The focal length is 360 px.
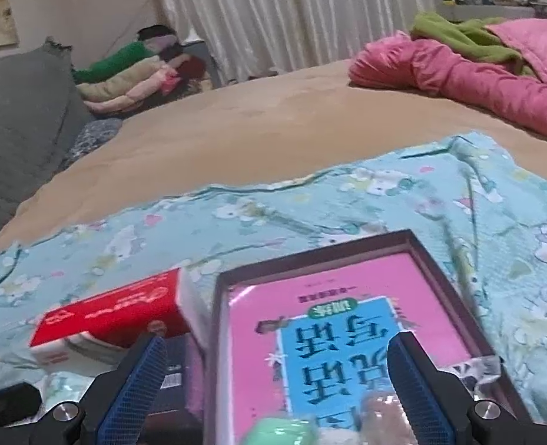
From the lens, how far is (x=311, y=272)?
0.402 m

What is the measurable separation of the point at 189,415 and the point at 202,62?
261.2cm

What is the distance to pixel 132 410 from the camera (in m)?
0.083

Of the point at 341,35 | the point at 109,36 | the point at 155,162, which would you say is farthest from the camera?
the point at 341,35

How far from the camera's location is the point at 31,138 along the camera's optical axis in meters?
1.176

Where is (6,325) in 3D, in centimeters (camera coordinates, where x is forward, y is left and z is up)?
(46.2, 44.0, -16.1)

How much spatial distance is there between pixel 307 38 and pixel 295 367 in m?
2.823

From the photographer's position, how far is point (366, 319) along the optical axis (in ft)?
1.086

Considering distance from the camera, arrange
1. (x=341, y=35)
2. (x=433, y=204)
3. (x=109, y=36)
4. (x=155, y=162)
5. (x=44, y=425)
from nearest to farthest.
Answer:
(x=44, y=425), (x=433, y=204), (x=155, y=162), (x=109, y=36), (x=341, y=35)

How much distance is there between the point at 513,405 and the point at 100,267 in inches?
22.77

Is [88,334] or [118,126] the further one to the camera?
[118,126]

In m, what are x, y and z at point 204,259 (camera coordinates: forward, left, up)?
(0.497, 0.096, -0.050)

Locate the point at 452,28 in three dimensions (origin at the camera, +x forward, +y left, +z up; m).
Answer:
(0.884, -0.530, 0.589)

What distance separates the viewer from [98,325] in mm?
292

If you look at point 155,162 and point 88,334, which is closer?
point 88,334

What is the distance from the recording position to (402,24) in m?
2.642

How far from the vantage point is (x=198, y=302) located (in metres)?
0.347

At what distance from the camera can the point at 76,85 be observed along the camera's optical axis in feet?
5.561

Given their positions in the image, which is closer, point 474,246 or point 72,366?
point 72,366

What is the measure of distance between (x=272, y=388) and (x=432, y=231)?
0.275 m

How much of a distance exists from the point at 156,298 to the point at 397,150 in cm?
51.4

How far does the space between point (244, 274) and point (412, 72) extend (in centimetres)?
83.4

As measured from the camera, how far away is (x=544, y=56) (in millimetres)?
680
